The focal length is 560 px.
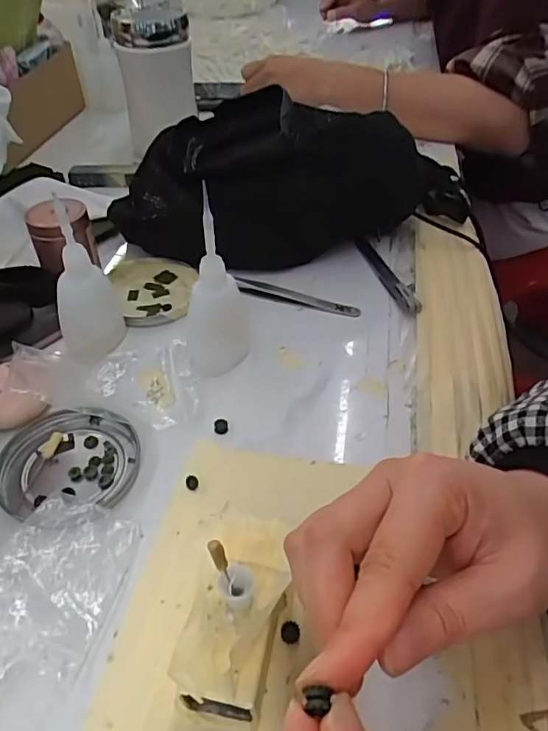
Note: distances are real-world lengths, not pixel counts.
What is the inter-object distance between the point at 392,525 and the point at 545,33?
0.66 metres

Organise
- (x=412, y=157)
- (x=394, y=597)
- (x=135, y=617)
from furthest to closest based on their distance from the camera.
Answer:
(x=412, y=157), (x=135, y=617), (x=394, y=597)

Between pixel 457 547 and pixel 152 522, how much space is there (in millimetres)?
165

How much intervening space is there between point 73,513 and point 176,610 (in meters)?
0.07

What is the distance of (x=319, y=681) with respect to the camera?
6.21 inches

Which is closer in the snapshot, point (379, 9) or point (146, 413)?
point (146, 413)

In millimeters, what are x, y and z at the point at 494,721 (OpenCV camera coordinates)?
(92, 148, 231)

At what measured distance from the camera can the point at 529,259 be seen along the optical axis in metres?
1.08

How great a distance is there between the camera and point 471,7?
0.71m

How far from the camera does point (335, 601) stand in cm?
17.9

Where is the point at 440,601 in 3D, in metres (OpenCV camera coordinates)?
(0.055, 0.078, 0.183)

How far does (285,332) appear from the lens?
41.1 cm

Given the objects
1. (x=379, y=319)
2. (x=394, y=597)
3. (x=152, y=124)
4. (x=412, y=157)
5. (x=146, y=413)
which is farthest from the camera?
(x=152, y=124)

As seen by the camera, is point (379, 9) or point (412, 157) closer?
point (412, 157)

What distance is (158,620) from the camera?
0.860 ft

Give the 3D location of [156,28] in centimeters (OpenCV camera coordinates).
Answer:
(-11.1, -31.9, 52.7)

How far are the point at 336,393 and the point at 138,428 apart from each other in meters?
0.13

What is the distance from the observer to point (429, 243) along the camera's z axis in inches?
18.91

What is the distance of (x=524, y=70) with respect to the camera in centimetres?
59.1

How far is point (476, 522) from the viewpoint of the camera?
0.20 meters

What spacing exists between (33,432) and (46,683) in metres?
0.15

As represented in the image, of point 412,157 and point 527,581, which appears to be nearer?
point 527,581

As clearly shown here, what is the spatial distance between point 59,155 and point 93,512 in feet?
1.79
